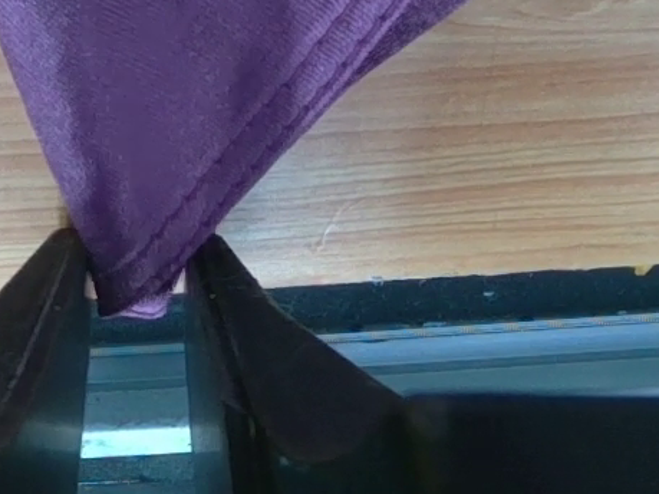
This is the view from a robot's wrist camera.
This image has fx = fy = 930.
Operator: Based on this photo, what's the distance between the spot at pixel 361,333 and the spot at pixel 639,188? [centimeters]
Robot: 5.7
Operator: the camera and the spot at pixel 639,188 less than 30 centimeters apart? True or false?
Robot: True.
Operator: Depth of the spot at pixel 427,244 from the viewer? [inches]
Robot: 6.4
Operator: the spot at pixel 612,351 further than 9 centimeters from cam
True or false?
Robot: True.
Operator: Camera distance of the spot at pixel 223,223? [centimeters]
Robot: 15.0
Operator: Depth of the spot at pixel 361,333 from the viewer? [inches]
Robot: 7.4
